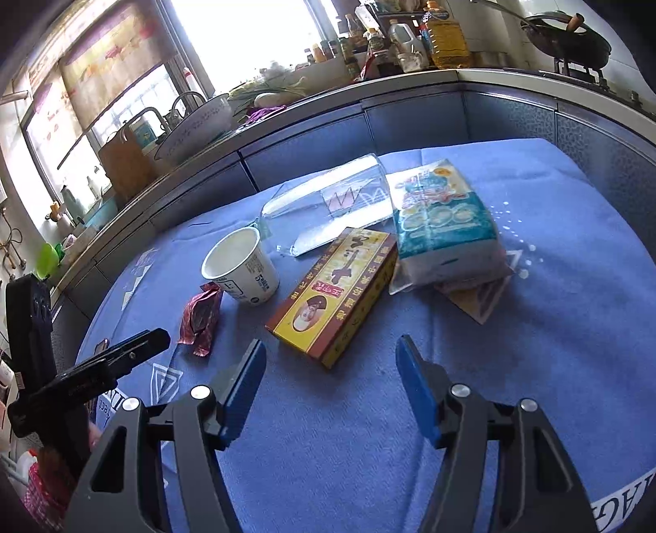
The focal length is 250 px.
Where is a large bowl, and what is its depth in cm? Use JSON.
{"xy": [196, 126], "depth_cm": 60.0}
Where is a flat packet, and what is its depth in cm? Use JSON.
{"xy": [479, 295], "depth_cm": 16.4}
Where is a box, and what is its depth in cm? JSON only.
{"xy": [336, 295], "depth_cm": 18.6}
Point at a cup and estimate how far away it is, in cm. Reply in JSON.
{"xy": [242, 267], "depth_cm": 20.9}
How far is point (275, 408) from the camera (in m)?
0.17
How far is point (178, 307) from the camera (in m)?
0.30
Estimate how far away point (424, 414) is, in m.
0.07
